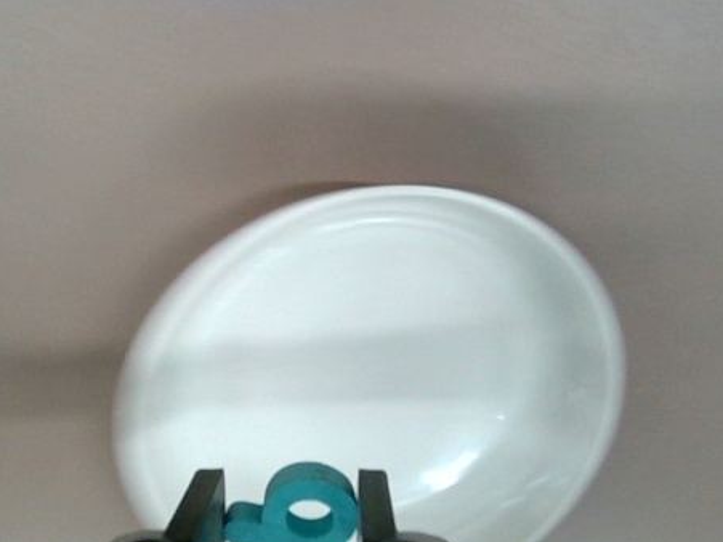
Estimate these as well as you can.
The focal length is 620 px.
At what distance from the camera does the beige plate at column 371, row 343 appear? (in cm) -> 25.3cm.
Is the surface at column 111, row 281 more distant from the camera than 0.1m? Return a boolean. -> true
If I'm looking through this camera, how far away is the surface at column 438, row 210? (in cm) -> It's 22.9cm away.
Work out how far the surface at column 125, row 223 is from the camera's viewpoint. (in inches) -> I'd say 8.8in.
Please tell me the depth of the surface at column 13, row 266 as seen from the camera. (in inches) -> 8.7in from the camera.
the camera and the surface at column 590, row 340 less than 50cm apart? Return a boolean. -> true
